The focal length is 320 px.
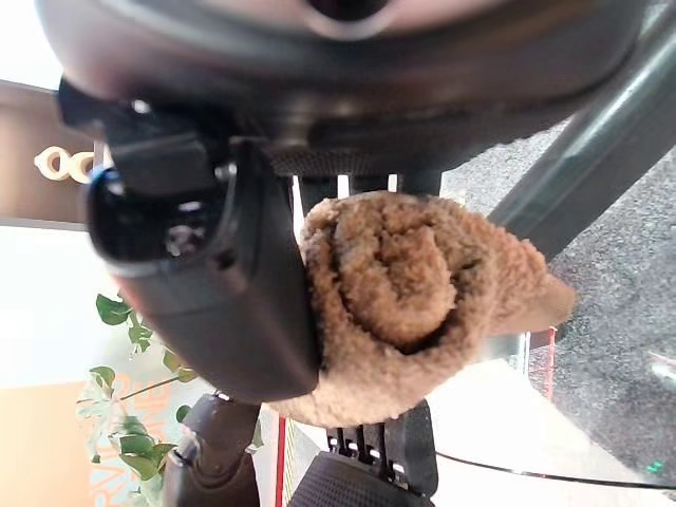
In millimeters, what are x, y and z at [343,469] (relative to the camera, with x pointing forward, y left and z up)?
(183, -5, -120)

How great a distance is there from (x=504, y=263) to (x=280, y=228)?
0.227ft

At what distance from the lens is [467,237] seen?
3.52 inches

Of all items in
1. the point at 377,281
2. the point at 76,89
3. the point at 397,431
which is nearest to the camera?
the point at 76,89

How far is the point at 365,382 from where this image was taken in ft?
0.266

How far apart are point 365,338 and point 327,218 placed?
0.116 feet

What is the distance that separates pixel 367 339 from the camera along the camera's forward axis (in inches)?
3.21

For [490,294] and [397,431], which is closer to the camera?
[490,294]

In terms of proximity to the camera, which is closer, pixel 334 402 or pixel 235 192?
pixel 235 192

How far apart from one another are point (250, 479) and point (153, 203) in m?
0.172

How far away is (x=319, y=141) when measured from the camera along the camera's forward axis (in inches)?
2.39

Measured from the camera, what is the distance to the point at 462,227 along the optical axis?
3.54 inches

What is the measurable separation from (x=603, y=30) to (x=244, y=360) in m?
0.081

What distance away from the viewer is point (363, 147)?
2.44 inches

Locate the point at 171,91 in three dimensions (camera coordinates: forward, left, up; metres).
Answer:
(0.053, 0.027, 0.028)

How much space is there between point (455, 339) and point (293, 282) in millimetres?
45

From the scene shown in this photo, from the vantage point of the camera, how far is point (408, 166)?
0.072m

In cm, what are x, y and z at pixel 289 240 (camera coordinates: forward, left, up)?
(7.2, 1.0, 0.5)

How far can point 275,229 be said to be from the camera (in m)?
0.065

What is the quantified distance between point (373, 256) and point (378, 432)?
132 millimetres

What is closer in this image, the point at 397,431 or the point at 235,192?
the point at 235,192

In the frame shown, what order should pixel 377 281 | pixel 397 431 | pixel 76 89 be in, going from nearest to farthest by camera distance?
pixel 76 89
pixel 377 281
pixel 397 431

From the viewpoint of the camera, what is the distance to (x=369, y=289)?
0.264ft
